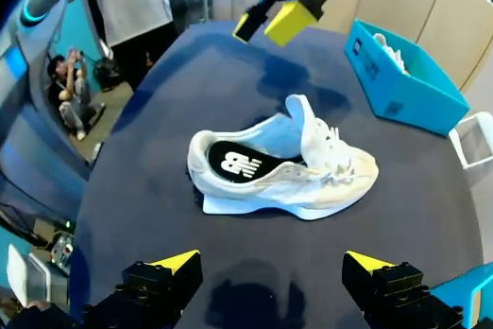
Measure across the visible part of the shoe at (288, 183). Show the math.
Real size ≈ 15.0 cm
Edges: (263, 121), (302, 219)
Size in the image = √((302 − 263)² + (219 − 121)²) = 105 px
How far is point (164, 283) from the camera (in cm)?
6.2
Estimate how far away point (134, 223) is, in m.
0.270
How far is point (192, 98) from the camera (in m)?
0.404
